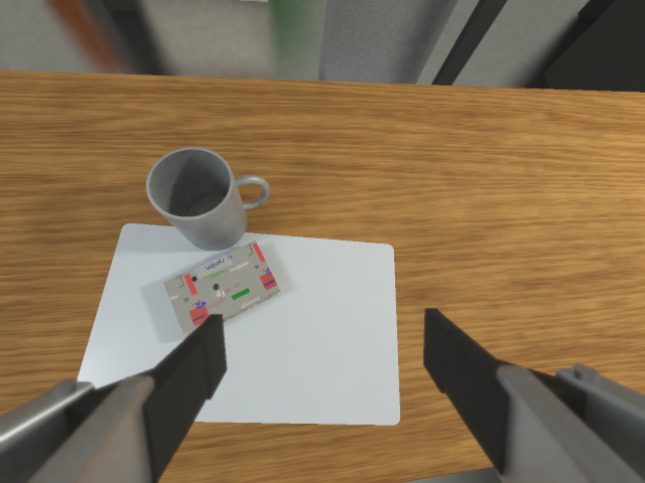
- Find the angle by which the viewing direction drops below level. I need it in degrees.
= 70
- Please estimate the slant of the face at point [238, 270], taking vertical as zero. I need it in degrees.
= 90
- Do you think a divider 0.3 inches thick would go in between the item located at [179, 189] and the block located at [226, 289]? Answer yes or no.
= yes
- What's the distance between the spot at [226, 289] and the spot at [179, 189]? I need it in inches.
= 5.2
